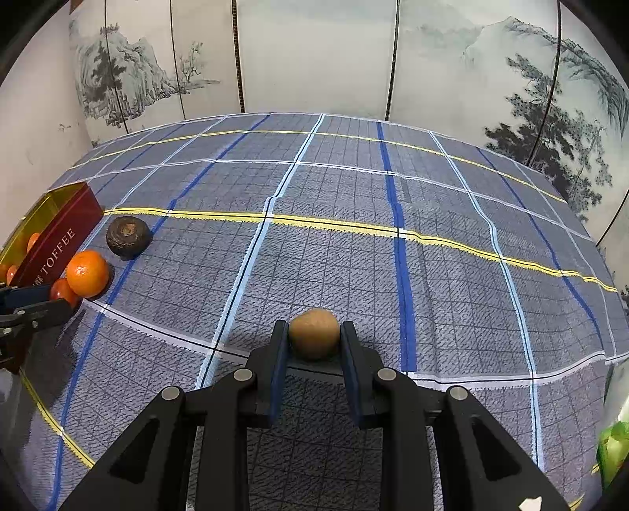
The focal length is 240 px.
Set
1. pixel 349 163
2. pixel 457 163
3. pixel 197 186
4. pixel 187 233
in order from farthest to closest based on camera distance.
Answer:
pixel 457 163
pixel 349 163
pixel 197 186
pixel 187 233

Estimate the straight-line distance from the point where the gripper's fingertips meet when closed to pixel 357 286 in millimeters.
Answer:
42

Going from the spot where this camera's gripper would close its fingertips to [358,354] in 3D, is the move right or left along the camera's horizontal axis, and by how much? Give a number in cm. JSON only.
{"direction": "right", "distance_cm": 1.8}

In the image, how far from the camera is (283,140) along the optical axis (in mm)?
303

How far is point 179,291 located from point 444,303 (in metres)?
0.176

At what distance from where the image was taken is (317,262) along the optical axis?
162 millimetres

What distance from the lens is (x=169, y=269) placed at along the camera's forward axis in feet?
0.516

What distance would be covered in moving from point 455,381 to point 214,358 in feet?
0.440

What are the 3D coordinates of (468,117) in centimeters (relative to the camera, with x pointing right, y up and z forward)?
(46.6, 44.7, 50.2)

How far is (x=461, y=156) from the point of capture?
12.07 inches

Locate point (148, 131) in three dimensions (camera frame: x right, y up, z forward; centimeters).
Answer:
(-41.7, 34.9, 43.9)

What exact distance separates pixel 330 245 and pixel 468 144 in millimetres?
418

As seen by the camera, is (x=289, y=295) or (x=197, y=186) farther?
(x=197, y=186)

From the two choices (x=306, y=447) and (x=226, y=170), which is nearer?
(x=306, y=447)

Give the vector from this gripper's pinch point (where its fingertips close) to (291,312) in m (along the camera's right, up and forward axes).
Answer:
(-0.013, 0.011, 0.009)

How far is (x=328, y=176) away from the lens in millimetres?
235

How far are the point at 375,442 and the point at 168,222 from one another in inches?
8.94

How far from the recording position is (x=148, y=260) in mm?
162

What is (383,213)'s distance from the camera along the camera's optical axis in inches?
7.71

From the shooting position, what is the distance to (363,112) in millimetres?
644

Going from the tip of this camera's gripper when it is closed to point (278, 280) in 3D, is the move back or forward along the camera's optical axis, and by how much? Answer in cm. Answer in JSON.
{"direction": "forward", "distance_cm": 2.3}

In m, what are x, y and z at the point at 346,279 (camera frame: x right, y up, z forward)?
(0.022, -0.007, 0.153)

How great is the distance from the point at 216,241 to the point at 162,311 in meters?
0.068

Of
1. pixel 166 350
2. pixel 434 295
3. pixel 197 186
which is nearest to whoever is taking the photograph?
pixel 166 350

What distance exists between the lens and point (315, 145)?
29.0 centimetres

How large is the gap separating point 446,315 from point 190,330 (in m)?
0.158

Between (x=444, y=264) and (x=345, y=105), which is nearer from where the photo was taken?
(x=444, y=264)
